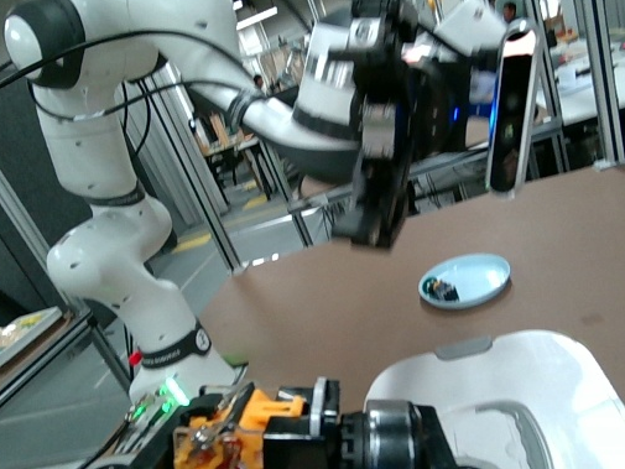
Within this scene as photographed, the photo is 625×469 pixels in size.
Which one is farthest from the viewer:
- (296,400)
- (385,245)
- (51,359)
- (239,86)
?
(51,359)

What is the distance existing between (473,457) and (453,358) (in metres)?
0.14

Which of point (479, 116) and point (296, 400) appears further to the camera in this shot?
point (479, 116)

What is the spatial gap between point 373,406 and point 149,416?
0.83 m

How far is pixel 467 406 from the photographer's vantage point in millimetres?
459

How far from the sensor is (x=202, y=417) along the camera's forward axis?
13.9cm

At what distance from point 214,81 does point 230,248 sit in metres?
1.11

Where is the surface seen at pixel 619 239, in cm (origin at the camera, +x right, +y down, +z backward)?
(59.8, 0.9, -89.3)

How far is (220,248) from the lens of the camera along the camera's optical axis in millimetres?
1591

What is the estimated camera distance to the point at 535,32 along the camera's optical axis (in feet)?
1.05

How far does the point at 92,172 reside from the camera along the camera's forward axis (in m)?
0.73

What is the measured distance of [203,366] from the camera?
88.1 centimetres

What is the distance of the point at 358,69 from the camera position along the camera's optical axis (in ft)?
1.14

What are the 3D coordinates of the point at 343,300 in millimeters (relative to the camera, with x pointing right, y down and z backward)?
(72, 152, -1099)

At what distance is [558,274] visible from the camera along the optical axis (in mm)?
865

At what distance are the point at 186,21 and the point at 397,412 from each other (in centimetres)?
49.4

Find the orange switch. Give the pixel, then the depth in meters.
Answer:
(239, 452), 0.123 meters

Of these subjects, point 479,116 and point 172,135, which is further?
point 172,135
